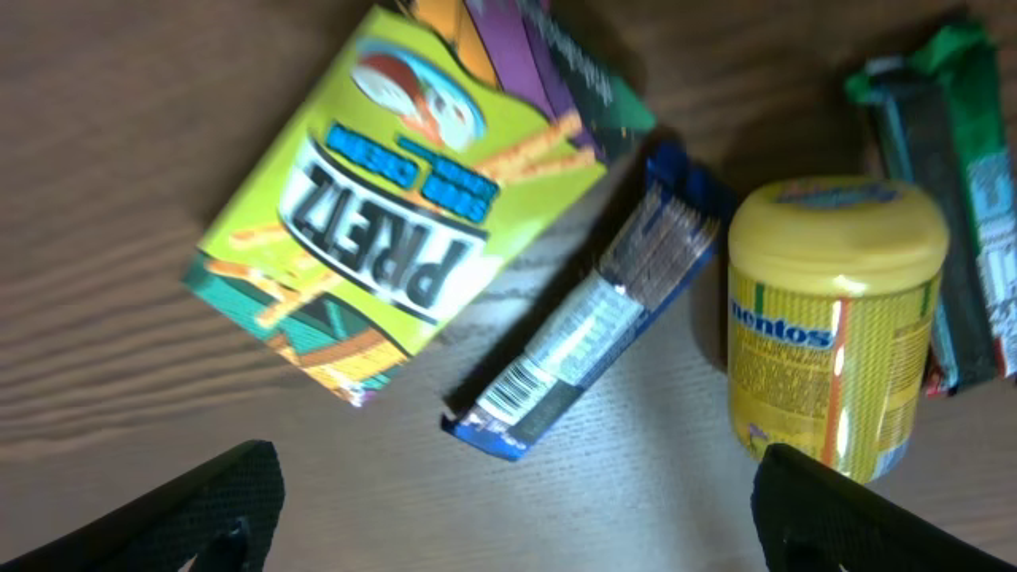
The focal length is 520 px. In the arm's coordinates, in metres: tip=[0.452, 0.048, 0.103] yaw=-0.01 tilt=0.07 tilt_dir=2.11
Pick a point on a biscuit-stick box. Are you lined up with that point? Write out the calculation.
Biscuit-stick box: pixel (464, 121)
Going straight down, the gripper lands at: (520, 262)
Error right in the image ≈ -0.017 m
Error up in the image ≈ 0.054 m
Image right, in the arm's axes = (cos(yaw), sin(yaw)) = (cos(-0.01), sin(-0.01)) = (1.000, -0.010)
Image up, in the arm's axes = (-sin(yaw), cos(yaw)) = (0.010, 1.000)
Move = error right × image right + error up × image up = -0.017 × (1.000, -0.010) + 0.054 × (0.010, 1.000) = (-0.016, 0.054) m
New position = tip + move = (0.452, 0.048) + (-0.016, 0.054) = (0.436, 0.102) m
Length of the move = √((-0.016)² + 0.054²) = 0.056 m
Lined up (within 0.02 m)? 0.056 ≥ 0.02, so no
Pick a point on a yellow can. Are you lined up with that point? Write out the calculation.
Yellow can: pixel (838, 239)
Going straight down, the gripper lands at: (520, 262)
Error right in the image ≈ 0.086 m
Error up in the image ≈ 0.028 m
Image right, in the arm's axes = (cos(yaw), sin(yaw)) = (cos(-0.01), sin(-0.01)) = (1.000, -0.010)
Image up, in the arm's axes = (-sin(yaw), cos(yaw)) = (0.010, 1.000)
Move = error right × image right + error up × image up = 0.086 × (1.000, -0.010) + 0.028 × (0.010, 1.000) = (0.086, 0.027) m
New position = tip + move = (0.452, 0.048) + (0.086, 0.027) = (0.538, 0.075) m
Length of the move = √(0.086² + 0.027²) = 0.090 m
Lined up (within 0.02 m)? 0.090 ≥ 0.02, so no
